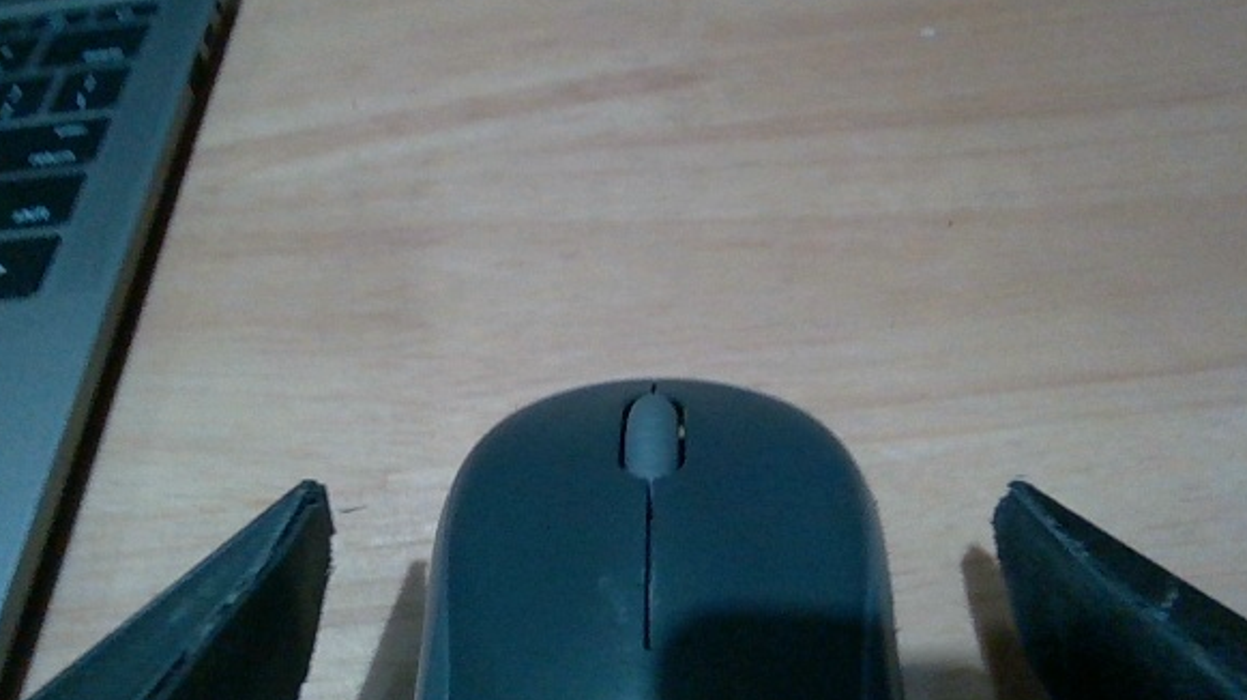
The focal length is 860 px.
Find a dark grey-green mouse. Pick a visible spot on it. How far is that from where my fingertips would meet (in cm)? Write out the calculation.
Where the fingertips would meet: at (653, 518), depth ~ 10.0 cm
Dark grey-green mouse: at (651, 617), depth ~ 8.7 cm
Forward = object depth - fingertip depth = 8.7 - 10.0 = -1.3 cm
Right of the fingertips ~ -0.1 cm
Down from the fingertips ~ 0.7 cm
Distance = sqrt(forward**2 + right**2 + down**2) = sqrt((-1.3)**2 + (-0.1)**2 + 0.7**2) = 1.5 cm
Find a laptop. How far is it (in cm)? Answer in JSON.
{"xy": [18, 252], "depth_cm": 16.4}
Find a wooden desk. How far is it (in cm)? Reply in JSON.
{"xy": [758, 123], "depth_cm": 18.6}
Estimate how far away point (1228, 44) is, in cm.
18.8
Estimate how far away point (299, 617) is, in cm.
9.1
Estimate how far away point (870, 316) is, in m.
0.152
